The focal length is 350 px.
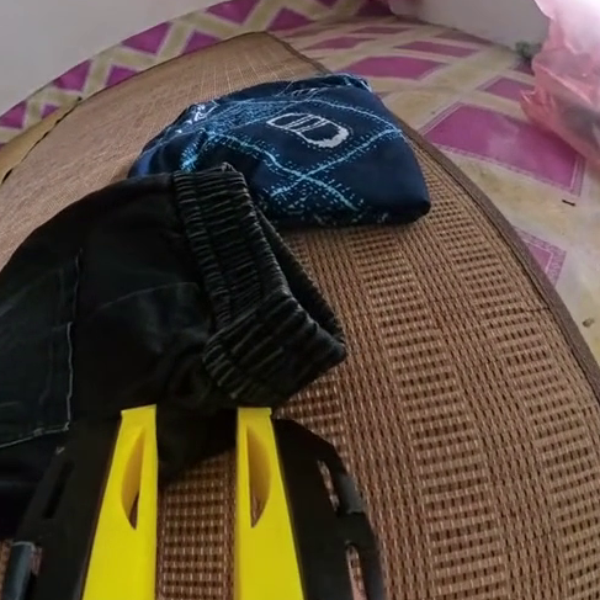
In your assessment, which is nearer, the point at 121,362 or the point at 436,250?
the point at 121,362

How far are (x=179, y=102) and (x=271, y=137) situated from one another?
0.572 metres

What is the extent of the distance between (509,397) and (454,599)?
10.9cm

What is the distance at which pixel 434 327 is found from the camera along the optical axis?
0.222 metres

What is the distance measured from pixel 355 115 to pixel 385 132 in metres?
0.040

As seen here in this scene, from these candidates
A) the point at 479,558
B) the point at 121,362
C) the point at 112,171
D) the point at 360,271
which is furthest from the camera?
the point at 112,171

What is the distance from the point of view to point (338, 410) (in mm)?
191

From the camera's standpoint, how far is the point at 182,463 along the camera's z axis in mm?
169

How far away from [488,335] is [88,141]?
94.3 centimetres

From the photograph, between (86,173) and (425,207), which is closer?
(425,207)

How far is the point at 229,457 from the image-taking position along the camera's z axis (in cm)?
17.9

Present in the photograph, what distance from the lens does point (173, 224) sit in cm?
23.2

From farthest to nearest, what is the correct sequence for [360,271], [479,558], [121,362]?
1. [360,271]
2. [121,362]
3. [479,558]

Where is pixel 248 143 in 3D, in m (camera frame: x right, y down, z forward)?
(-0.040, -0.148, 0.323)

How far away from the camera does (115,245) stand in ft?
0.804

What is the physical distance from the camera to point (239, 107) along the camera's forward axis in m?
0.446

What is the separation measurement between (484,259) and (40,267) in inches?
15.09

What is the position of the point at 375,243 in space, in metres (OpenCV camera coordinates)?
(0.058, -0.045, 0.279)

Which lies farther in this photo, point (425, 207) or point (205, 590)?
point (425, 207)

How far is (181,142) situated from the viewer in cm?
35.3

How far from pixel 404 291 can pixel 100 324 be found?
0.670 ft

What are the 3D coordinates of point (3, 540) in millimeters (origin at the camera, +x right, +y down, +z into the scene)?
(-206, 159, 144)

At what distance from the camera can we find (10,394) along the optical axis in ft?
0.644
